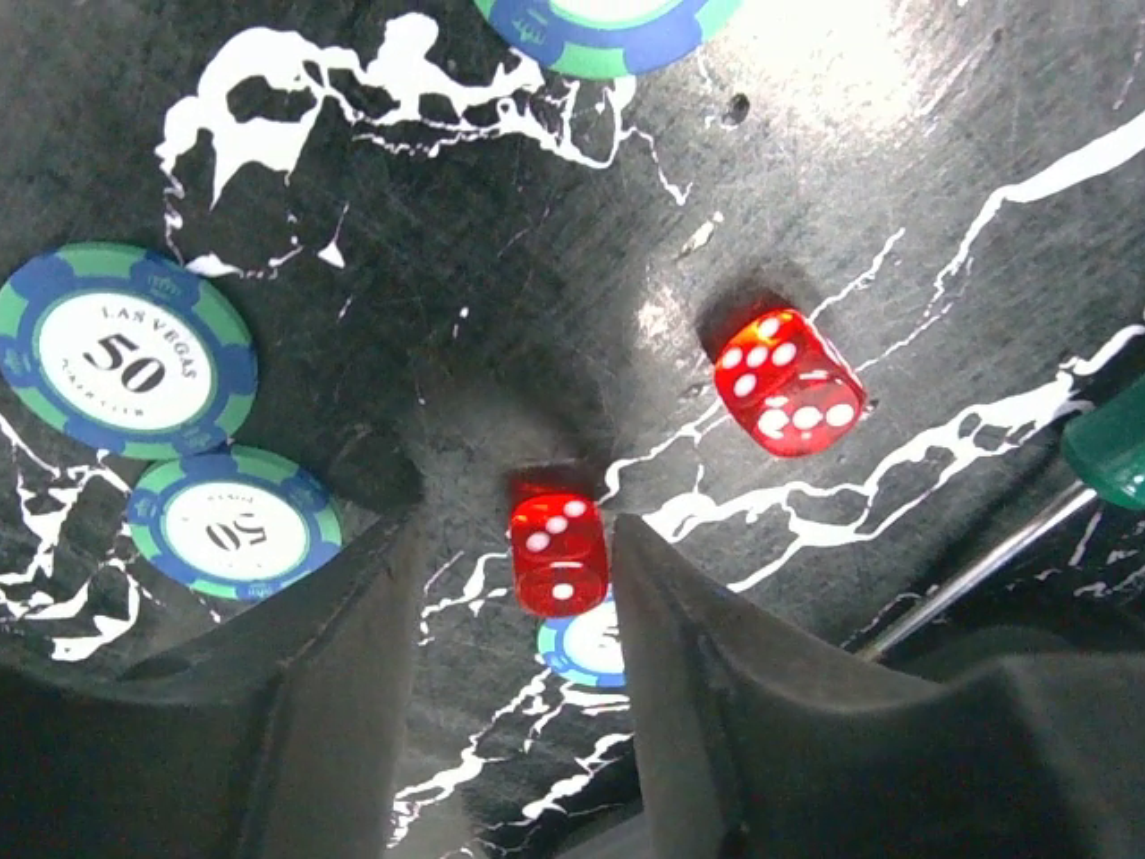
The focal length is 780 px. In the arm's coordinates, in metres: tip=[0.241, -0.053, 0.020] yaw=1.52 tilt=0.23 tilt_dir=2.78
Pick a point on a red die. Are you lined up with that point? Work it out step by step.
Red die: at (559, 553)
Spot straight below the gripper: (514, 529)
Offset right in the image ≈ 0.008 m
Offset up in the image ≈ 0.000 m
Image right, in the arm's axes = (cos(yaw), sin(yaw)) = (cos(1.52), sin(1.52)) = (0.051, 0.999)
Image up, in the arm's axes = (-sin(yaw), cos(yaw)) = (-0.999, 0.051)
Move = offset right × image right + offset up × image up = 0.008 × (0.051, 0.999) + 0.000 × (-0.999, 0.051) = (0.000, 0.008) m
Goal = tip + move = (0.241, -0.053) + (0.000, 0.008) = (0.241, -0.045) m
Distance to move = √(0.000² + 0.008²) = 0.008 m
Lined up (within 0.02 m)? 0.008 < 0.02, so yes
